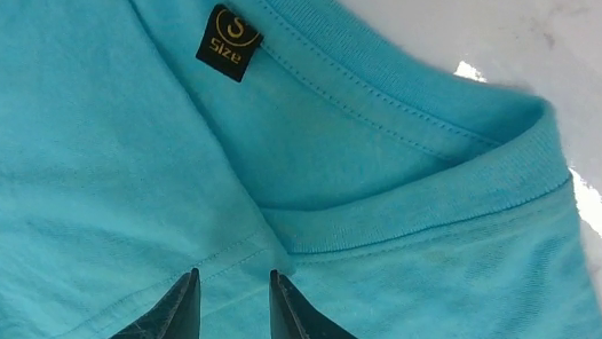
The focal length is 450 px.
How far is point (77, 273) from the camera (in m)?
0.195
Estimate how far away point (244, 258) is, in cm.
16.4
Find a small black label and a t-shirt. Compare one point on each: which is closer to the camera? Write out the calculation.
Small black label: pixel (230, 41), depth ≈ 12.9 cm
T-shirt: pixel (66, 163), depth ≈ 17.0 cm
Compare the depths: 12.9 < 17.0
Answer: small black label
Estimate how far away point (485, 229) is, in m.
0.133
